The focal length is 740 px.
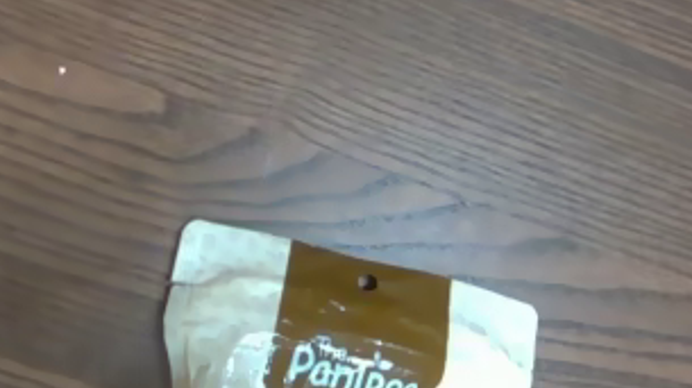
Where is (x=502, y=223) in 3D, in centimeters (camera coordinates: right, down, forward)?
(6.6, 1.3, 32.6)

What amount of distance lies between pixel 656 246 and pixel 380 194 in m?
0.13

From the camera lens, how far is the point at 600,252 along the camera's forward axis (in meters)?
0.33

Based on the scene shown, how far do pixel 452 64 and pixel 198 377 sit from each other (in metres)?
0.17

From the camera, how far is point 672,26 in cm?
35.6

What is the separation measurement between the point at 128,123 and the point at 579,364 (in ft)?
0.71

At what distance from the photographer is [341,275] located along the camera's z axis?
294 mm

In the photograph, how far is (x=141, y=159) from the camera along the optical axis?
0.30 metres

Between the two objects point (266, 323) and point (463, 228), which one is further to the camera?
point (463, 228)

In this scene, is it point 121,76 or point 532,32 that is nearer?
point 121,76

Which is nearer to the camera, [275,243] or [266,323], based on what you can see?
[266,323]

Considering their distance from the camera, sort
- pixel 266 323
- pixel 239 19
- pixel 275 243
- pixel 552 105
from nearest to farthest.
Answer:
pixel 266 323 → pixel 275 243 → pixel 239 19 → pixel 552 105

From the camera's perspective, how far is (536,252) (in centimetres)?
32.7

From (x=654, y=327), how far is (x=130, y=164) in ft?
0.78

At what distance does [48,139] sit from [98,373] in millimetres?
97

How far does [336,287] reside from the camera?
0.954ft

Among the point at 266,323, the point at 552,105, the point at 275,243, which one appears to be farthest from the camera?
the point at 552,105

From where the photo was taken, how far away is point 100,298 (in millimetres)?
288

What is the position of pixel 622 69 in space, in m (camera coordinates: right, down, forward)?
(0.121, -0.054, 0.348)

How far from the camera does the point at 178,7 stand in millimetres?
313

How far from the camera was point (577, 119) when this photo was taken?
34.0 centimetres

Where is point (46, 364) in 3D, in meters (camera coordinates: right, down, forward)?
(-0.120, 0.068, 0.280)

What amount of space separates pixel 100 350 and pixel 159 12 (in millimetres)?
142
